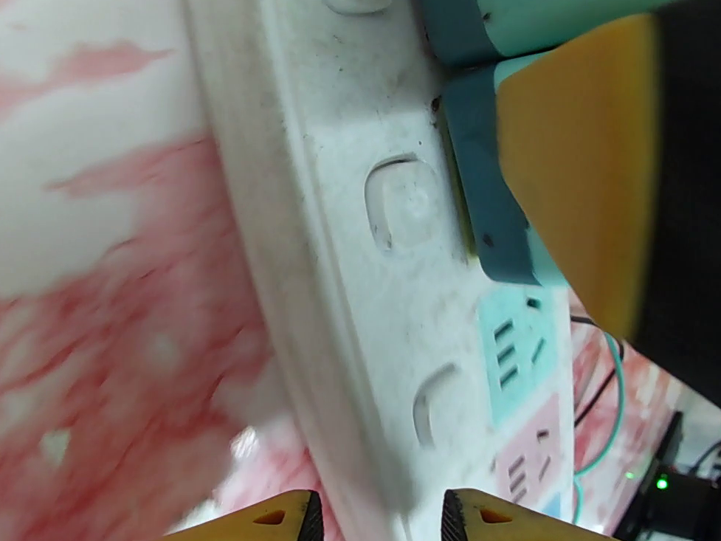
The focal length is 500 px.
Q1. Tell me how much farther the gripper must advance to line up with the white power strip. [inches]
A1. 0.4 inches

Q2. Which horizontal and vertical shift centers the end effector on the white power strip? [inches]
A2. Right 0.3 inches; up 1.3 inches

